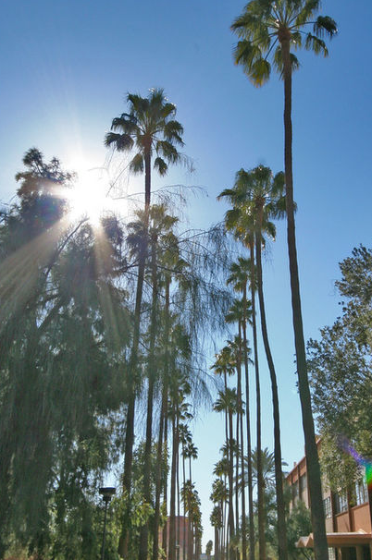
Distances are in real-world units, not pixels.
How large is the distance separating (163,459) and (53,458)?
67.7ft

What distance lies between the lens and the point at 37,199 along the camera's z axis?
1328 cm

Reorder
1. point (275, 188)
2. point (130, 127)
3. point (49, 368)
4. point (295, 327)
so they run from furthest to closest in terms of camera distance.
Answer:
point (275, 188) → point (130, 127) → point (295, 327) → point (49, 368)

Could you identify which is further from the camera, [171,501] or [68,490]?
[171,501]

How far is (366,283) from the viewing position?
18382 millimetres

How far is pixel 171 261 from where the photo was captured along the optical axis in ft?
44.5

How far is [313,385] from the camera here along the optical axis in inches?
771

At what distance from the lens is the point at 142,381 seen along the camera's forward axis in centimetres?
1200

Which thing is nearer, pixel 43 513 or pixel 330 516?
pixel 43 513

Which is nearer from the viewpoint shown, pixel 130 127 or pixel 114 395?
pixel 114 395

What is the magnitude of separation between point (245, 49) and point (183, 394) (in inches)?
442

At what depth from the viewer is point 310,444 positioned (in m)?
13.0

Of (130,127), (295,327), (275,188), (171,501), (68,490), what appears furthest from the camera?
(171,501)

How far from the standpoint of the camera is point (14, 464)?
983 centimetres

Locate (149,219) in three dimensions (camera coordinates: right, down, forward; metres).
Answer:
(-0.94, -1.56, 14.01)

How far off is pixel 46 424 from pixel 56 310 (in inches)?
91.1

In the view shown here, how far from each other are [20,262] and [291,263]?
757 centimetres

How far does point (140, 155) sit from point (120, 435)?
39.3ft

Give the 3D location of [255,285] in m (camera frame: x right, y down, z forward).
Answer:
(3.77, 0.28, 29.14)

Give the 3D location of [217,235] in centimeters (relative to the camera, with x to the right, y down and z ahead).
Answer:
(81, -113, 1372)

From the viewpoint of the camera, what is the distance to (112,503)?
14.9 metres

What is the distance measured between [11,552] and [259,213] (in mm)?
17315

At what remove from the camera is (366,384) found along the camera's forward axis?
1836 cm
